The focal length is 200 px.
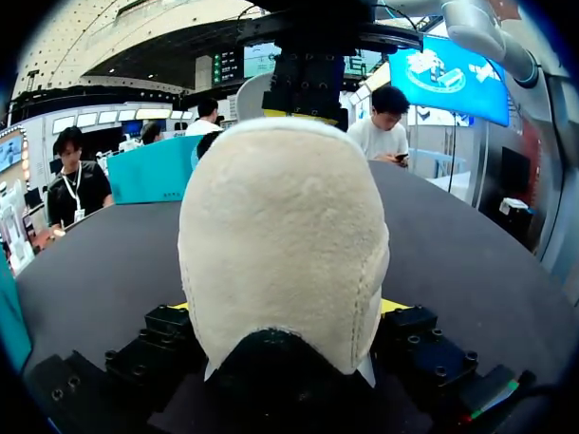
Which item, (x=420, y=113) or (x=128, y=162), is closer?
(x=128, y=162)

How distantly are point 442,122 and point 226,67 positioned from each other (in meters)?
6.60

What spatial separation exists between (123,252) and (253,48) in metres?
7.18

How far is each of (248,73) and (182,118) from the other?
10.382ft

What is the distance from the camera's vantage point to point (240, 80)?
550.0 centimetres

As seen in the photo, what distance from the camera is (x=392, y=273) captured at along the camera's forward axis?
16.8 cm

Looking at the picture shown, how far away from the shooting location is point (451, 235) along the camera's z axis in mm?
222

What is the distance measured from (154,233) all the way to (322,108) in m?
0.29

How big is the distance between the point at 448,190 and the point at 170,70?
25.479 ft

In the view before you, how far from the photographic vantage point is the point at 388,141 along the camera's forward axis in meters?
1.16

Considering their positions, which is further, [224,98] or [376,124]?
[224,98]

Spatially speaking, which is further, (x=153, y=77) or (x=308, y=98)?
(x=153, y=77)

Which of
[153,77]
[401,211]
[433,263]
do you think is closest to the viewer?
[433,263]

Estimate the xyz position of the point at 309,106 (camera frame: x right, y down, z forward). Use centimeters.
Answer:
(1.2, -6.6, 10.8)

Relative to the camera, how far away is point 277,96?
11.1 centimetres

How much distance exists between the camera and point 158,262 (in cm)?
19.1

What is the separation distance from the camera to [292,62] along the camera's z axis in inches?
3.94

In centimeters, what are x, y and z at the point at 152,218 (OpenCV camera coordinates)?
(-25.5, 0.3, 31.1)

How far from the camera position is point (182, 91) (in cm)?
566.9

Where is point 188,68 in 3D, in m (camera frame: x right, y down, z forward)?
(-3.627, -5.305, 5.038)

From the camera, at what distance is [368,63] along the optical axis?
4.59 m

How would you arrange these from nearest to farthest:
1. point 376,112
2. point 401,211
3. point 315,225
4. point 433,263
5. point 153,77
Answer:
1. point 315,225
2. point 433,263
3. point 401,211
4. point 376,112
5. point 153,77

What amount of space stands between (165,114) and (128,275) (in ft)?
25.54
